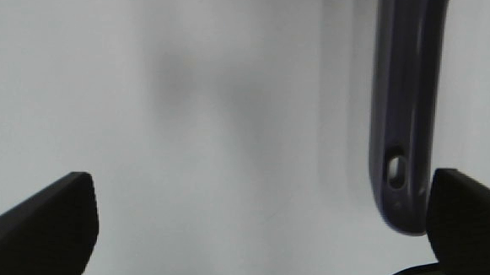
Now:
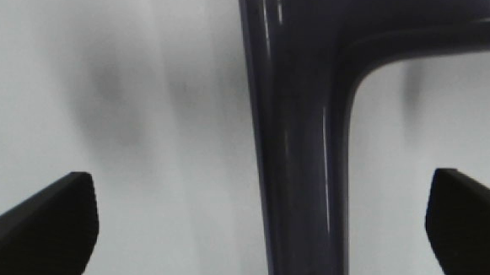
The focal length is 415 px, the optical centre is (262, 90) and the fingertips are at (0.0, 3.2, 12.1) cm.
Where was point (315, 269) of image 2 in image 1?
[399, 136]
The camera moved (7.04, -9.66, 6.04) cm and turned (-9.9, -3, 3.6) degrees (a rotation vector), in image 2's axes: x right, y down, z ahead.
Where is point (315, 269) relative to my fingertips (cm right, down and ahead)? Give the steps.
Match in image 1: (399, 136)
Lens distortion: small
Corrected for the turn = (399, 136) rotated by (9.9, 3, -3.6) degrees = (424, 55)
Shift in y = 55 - 269 = -214 px
Pixels from centre = 55 - 90 = -35 px
Depth = (focal length * move down - pixels from centre * move ahead) / shift = (415 * (-9.66) - (-35) * 6.04) / (-214) = (-4008.9 - (-211.4)) / (-214) = -3797.5 / (-214) = 17.7 cm
Right of the camera = (x - centre x) * depth / focal length = (315 - 262) * 17.7 / 415 = 2.3 cm
Down from the camera = (y - centre y) * depth / focal length = (269 - 90) * 17.7 / 415 = 7.6 cm
From the fingertips = (right, down, depth) - fingertips = (2.3, 7.6, 17.7) - (0.0, 3.2, 12.1) = (2.3, 4.4, 5.6) cm
Is that point where the fingertips would close? no
